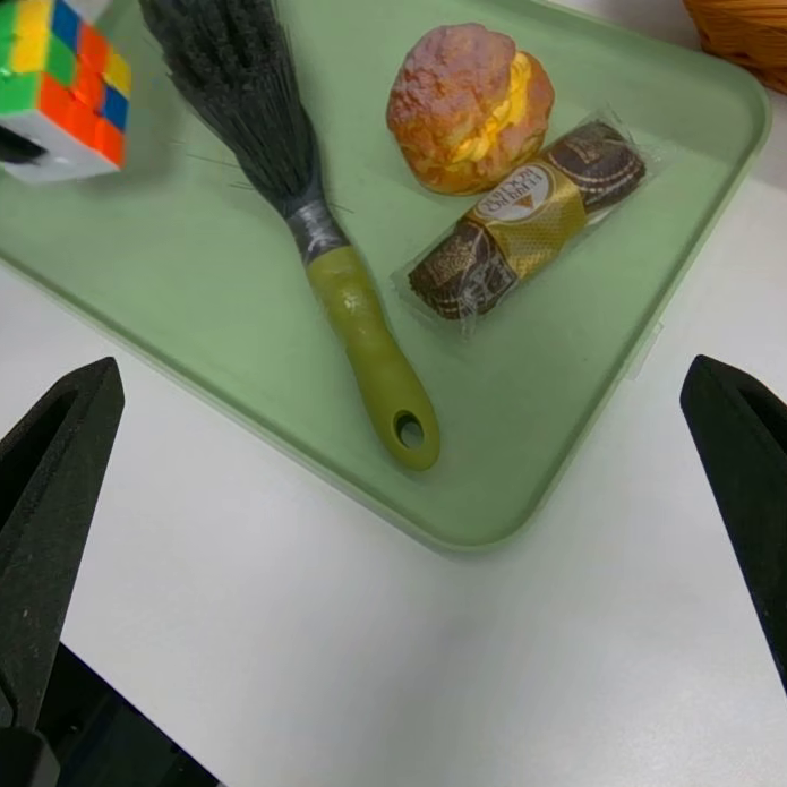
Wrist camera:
width (the chocolate snack at (494, 250)) (cm): 4.0
object length the chocolate snack at (494, 250) (cm): 11.4
